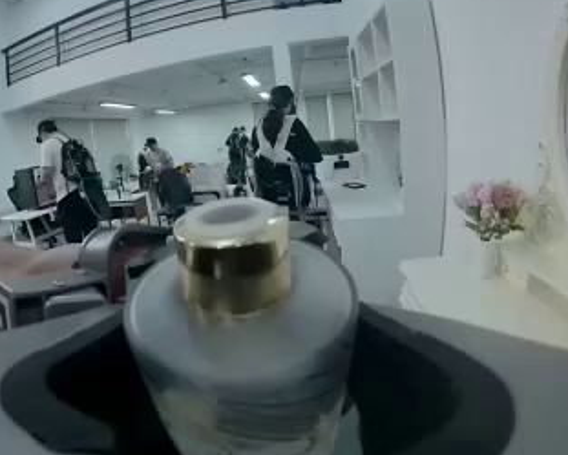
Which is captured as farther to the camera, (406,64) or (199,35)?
(199,35)

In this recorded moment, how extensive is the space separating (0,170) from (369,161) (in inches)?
226.34

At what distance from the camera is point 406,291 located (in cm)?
91.1

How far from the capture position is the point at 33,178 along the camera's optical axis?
2176mm

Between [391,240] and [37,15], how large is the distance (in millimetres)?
6167

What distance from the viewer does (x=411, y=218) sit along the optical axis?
144.6cm

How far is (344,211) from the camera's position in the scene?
1.61 m

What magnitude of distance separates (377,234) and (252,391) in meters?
1.52

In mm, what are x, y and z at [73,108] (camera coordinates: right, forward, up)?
(-4095, 4103, 2198)

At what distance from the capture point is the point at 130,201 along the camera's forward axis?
3684 millimetres

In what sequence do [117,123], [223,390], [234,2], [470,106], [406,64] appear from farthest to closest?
[117,123] > [234,2] > [406,64] > [470,106] > [223,390]

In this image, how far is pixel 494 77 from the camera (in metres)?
0.79

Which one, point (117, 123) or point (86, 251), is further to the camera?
point (117, 123)

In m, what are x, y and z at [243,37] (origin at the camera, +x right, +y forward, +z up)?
(-0.464, 2.933, 2.391)

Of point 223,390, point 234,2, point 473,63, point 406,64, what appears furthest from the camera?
point 234,2

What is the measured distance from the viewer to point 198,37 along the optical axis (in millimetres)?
2951

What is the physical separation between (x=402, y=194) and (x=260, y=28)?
2.89 m

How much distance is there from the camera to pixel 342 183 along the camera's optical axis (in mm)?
2221

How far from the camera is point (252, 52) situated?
10.212 feet

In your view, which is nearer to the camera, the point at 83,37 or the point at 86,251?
the point at 86,251

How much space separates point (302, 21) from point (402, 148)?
264.1 cm

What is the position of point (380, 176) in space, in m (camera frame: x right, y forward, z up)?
(0.726, 2.001, 0.363)

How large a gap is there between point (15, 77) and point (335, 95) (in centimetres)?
600.1
